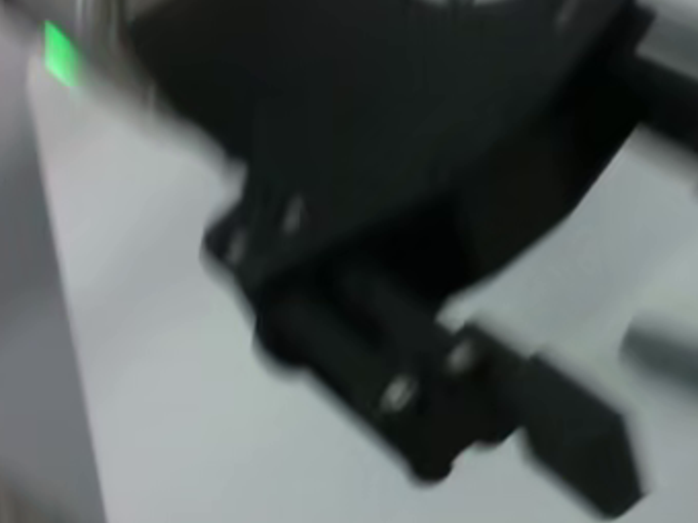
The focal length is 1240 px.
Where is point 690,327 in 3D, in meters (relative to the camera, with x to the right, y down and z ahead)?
(0.101, 0.019, 0.359)

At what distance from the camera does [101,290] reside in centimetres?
53.8

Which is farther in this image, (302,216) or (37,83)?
(37,83)

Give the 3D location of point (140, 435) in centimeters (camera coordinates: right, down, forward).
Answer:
(-7.6, 6.5, 46.7)

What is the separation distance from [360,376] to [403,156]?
0.127ft

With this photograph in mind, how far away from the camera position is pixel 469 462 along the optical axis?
0.376m

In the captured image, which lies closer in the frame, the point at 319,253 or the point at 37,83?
the point at 319,253

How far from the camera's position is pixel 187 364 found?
1.567 ft

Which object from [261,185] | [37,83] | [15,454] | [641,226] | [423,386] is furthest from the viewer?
[15,454]

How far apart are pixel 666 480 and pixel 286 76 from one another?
0.170m

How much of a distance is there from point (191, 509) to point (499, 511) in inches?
4.75

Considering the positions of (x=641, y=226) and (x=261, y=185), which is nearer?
(x=261, y=185)

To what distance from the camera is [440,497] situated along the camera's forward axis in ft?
1.228

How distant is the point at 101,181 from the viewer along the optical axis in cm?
58.9

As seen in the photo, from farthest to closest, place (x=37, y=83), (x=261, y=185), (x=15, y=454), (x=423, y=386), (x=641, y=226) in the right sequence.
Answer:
(x=15, y=454), (x=37, y=83), (x=641, y=226), (x=261, y=185), (x=423, y=386)

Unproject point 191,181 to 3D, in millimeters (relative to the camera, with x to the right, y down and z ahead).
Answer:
(-67, -34, 549)

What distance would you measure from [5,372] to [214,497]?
47.8 centimetres

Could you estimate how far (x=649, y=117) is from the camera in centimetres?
22.2

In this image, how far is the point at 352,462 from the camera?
1.321ft

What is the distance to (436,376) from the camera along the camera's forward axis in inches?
7.27

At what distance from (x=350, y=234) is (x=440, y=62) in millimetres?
37

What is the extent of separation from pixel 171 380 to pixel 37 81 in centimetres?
27.1

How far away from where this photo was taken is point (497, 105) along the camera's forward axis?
0.204 m
